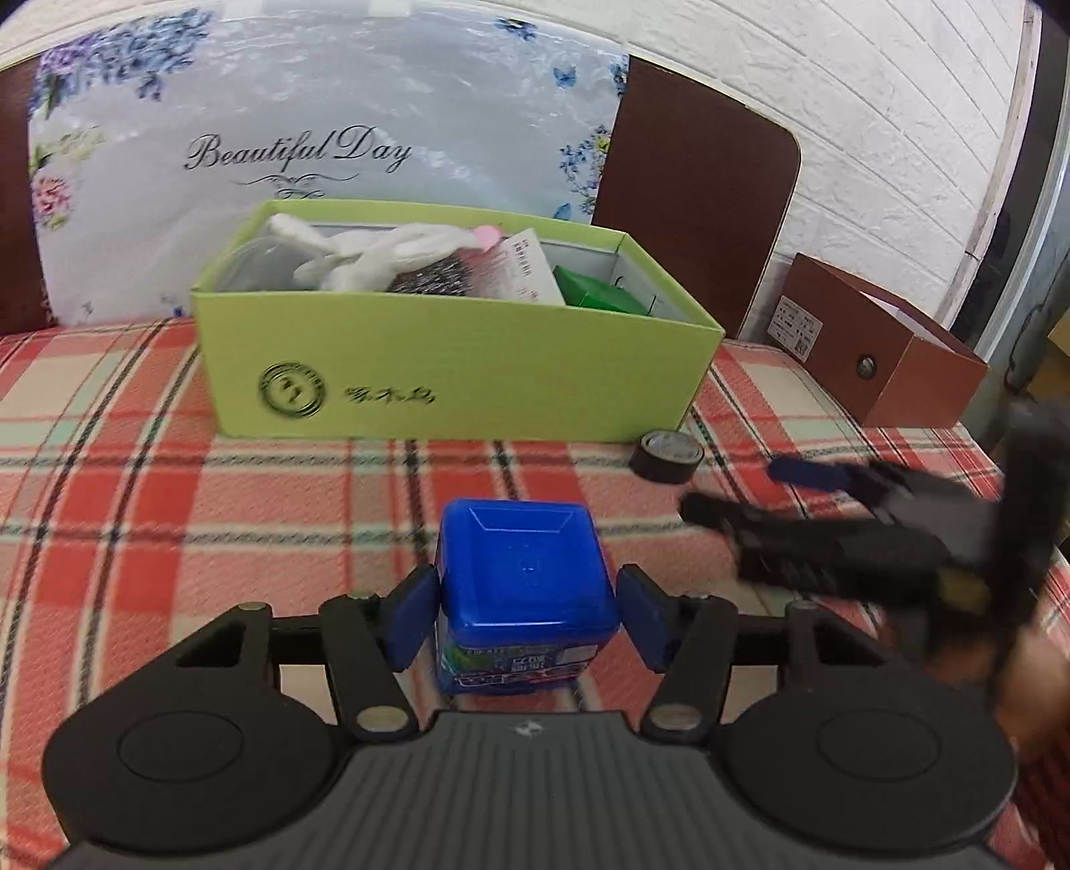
Question: The arm must reach the white glove, starting from the green packet at (x=596, y=295); which direction across the image is that, left or right?
Answer: left

Question: Does the part of the brown box at (x=883, y=355) lie within pixel columns width / 2 to width?
Answer: yes

Question: Quick one: tapping the white glove to move it nearer the green packet at (x=596, y=295). right or left side, as seen in the image?
Answer: left

